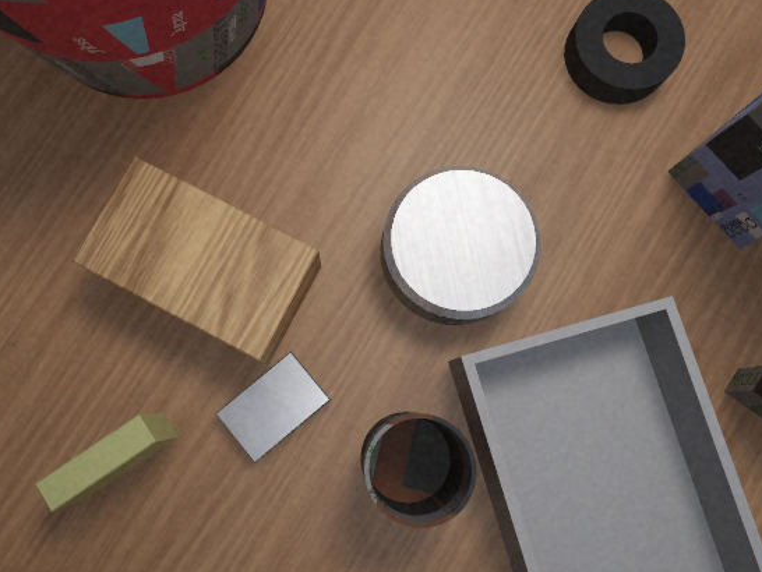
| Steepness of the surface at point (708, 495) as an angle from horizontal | 90 degrees |
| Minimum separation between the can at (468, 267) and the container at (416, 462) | 5.2 centimeters |
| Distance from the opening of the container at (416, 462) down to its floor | 5.9 centimeters |
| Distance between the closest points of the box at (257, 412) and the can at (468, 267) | 6.6 centimeters |
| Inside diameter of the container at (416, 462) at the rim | 4.8 centimeters |
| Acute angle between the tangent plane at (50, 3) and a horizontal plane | 82 degrees |
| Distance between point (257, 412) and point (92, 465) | 8.8 centimeters |
